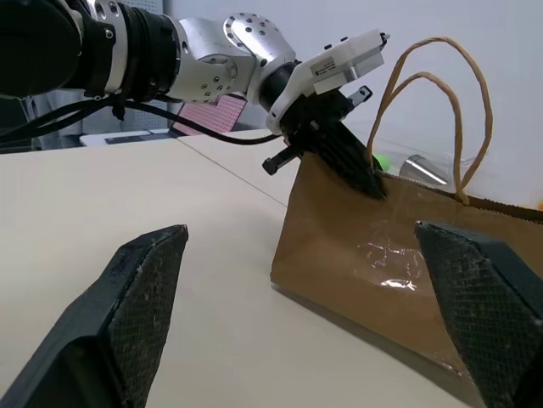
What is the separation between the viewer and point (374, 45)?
0.219 meters

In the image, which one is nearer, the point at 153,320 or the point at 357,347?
the point at 153,320

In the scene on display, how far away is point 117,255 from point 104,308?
0.017m

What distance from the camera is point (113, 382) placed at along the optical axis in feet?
0.198

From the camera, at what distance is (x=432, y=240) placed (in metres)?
0.093

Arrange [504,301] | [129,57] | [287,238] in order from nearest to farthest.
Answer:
[504,301], [129,57], [287,238]

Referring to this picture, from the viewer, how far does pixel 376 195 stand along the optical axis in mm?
283

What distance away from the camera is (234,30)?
27.8 cm

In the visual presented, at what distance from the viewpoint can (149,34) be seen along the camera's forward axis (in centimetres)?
23.9

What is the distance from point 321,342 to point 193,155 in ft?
1.543

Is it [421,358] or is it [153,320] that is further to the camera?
[421,358]

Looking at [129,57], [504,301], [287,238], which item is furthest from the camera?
[287,238]

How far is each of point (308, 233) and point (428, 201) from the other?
10.5 cm

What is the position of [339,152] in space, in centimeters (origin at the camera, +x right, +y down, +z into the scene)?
(6.0, -4.2, 27.9)

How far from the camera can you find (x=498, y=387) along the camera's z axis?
6.7 cm

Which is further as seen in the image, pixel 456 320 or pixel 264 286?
pixel 264 286

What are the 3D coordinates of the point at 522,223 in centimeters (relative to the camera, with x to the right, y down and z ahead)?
(17.4, 1.4, 22.6)

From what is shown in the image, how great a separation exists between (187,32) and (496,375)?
279 mm

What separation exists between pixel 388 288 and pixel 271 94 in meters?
0.188

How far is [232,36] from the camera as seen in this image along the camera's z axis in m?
0.277

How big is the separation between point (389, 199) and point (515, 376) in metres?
0.227

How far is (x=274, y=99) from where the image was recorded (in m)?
0.285

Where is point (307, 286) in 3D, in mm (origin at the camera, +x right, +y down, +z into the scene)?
(38, 78, 315)
